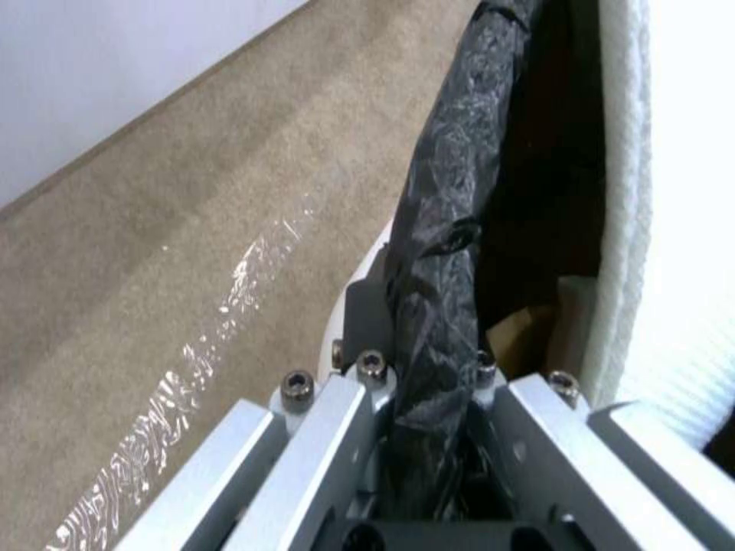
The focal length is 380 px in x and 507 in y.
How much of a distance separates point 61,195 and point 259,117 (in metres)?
0.281

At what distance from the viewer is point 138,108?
1.685ft

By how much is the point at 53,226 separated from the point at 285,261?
0.885 feet

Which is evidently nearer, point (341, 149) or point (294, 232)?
point (294, 232)

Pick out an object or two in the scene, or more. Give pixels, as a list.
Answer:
- folded black bag (440, 306)

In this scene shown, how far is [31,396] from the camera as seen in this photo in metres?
0.369

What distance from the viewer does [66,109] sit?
421mm

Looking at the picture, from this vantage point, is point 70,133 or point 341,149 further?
point 341,149

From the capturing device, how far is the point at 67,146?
1.464 feet

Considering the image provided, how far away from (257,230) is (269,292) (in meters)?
0.075

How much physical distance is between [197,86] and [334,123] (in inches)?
8.92

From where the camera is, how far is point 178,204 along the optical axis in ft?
1.651

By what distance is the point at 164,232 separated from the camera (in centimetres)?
48.1

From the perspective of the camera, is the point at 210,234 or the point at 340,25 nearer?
the point at 210,234

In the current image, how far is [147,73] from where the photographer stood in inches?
19.49

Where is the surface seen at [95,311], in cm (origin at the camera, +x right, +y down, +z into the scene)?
(-30.0, 3.2, 41.8)

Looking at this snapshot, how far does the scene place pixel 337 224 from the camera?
0.581 metres

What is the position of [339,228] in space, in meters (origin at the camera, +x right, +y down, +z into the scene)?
(-0.039, -0.052, 0.580)
